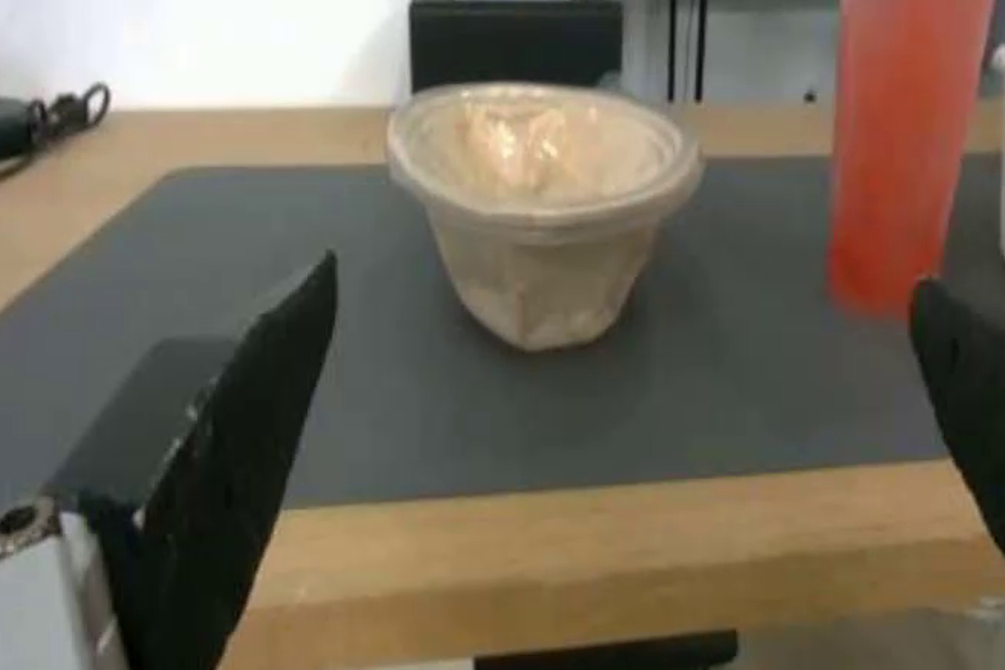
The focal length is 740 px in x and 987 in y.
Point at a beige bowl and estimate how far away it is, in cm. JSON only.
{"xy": [566, 234], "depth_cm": 27.9}
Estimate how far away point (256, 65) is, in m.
0.794
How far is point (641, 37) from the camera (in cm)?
279.9
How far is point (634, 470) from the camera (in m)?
0.273
